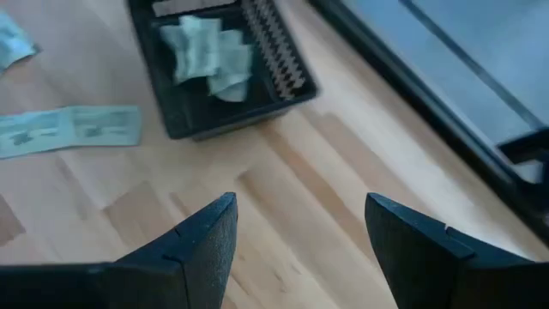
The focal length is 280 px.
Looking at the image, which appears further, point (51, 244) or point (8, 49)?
point (8, 49)

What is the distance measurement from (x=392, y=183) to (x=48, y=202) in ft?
0.911

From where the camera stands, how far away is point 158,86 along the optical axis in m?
0.191

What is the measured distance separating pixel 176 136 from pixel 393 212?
141 millimetres

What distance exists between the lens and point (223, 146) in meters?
0.239

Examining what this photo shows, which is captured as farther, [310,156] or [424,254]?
[310,156]

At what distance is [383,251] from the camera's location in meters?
0.091

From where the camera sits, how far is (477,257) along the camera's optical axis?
0.194 ft

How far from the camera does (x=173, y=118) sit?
0.616 ft

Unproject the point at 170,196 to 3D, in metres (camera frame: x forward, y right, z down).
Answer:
(0.219, -0.086, 0.032)

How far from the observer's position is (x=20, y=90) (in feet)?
0.737

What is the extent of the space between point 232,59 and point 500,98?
167.2 cm

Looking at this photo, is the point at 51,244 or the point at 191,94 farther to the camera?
the point at 191,94

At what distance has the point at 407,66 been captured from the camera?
28.0 cm

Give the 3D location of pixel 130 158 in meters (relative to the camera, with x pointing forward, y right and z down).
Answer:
(0.223, -0.119, 0.003)

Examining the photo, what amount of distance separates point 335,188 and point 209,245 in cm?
18.2

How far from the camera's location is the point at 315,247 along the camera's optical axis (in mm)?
225
